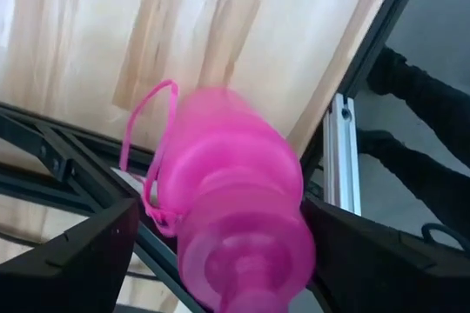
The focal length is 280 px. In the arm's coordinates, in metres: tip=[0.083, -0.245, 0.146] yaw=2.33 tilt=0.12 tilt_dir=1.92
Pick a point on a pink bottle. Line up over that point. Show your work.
Pink bottle: at (238, 218)
Going straight down, the gripper lands at: (222, 208)
Offset right in the image ≈ 0.000 m
Offset up in the image ≈ 0.011 m, after correcting for the viewing angle (in raw pixels, the point is below the landing spot)
Image right, in the arm's axes = (cos(yaw), sin(yaw)) = (cos(2.33), sin(2.33)) = (-0.688, 0.725)
Image up, in the arm's axes = (-sin(yaw), cos(yaw)) = (-0.725, -0.688)
Move = offset right × image right + offset up × image up = 0.000 × (-0.688, 0.725) + 0.011 × (-0.725, -0.688) = (-0.008, -0.008) m
New position = tip + move = (0.083, -0.245) + (-0.008, -0.008) = (0.075, -0.253) m
Length of the move = √((-0.008)² + (-0.008)²) = 0.011 m
Lined up already (within 0.02 m)? 0.011 < 0.02, so yes
